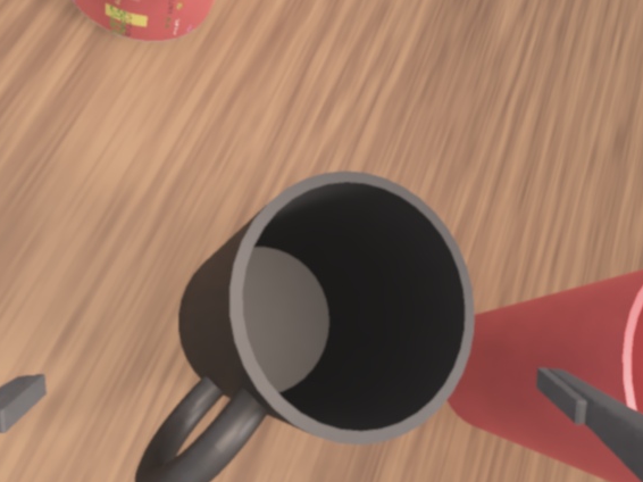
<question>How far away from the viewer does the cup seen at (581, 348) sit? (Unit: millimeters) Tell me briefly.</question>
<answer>That's 162 mm.</answer>
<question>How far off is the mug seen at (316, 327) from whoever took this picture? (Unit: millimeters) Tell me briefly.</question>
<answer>It's roughly 219 mm from the lens.</answer>
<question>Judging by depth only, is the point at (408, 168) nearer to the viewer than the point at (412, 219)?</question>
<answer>no</answer>
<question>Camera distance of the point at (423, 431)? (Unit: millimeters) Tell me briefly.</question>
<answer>It's 233 mm away.</answer>
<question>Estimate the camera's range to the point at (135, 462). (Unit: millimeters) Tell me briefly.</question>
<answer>Somewhere near 185 mm.</answer>
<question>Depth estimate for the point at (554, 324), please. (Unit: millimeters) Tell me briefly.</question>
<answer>It's about 178 mm away.</answer>
